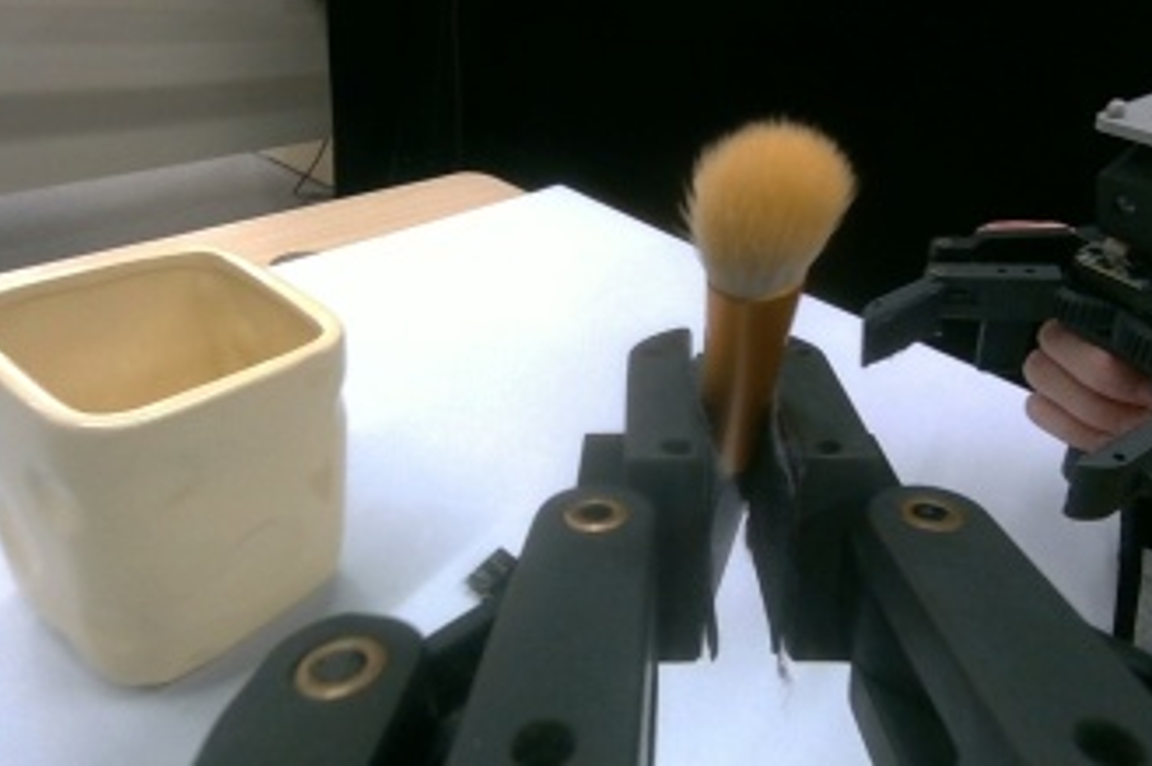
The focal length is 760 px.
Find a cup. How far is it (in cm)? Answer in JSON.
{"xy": [145, 372], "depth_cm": 26.0}
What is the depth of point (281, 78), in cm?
163.7
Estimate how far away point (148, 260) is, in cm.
24.5
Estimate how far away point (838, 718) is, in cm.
28.2
